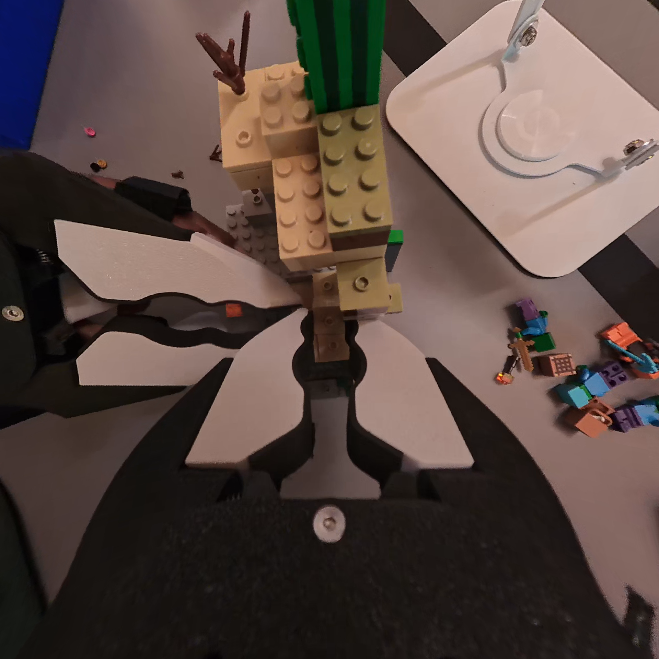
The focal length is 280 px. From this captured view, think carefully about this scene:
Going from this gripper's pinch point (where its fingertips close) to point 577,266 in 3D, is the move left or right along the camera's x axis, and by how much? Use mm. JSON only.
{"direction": "right", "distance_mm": 203}

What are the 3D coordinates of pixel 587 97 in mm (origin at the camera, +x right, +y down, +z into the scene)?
(220, -198, 236)

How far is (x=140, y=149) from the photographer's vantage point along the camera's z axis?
0.284 metres

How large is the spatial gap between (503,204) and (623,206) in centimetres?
9.3

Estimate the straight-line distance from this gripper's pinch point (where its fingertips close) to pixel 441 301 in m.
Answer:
0.138

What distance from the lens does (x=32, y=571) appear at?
0.257 m

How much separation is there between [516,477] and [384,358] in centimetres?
4.6

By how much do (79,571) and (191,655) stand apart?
0.086ft

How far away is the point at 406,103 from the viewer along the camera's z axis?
0.254 metres

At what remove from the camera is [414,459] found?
64mm

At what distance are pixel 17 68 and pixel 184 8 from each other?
7.00 inches

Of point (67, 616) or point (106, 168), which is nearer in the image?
point (67, 616)

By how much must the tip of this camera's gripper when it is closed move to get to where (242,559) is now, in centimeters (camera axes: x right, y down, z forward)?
(-1.4, 4.6, -9.9)

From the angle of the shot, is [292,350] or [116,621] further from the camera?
[292,350]

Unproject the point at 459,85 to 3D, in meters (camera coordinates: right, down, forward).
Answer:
(0.117, -0.221, 0.250)

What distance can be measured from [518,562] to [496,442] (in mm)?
27

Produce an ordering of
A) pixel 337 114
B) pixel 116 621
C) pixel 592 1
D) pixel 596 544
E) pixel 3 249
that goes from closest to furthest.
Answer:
1. pixel 116 621
2. pixel 337 114
3. pixel 3 249
4. pixel 596 544
5. pixel 592 1

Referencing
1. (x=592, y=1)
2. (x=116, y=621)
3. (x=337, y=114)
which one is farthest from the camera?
(x=592, y=1)

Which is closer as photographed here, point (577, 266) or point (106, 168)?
point (577, 266)

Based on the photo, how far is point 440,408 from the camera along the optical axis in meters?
0.076

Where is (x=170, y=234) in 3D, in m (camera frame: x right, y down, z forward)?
(-0.060, -0.036, 0.104)

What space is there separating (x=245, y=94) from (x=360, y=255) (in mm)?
63

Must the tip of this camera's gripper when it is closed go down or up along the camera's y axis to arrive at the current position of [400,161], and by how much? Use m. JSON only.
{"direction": "up", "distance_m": 0.146}

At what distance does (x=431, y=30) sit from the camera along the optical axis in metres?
0.262

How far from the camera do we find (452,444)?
6.7cm

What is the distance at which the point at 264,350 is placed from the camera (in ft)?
0.323

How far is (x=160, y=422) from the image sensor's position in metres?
0.072
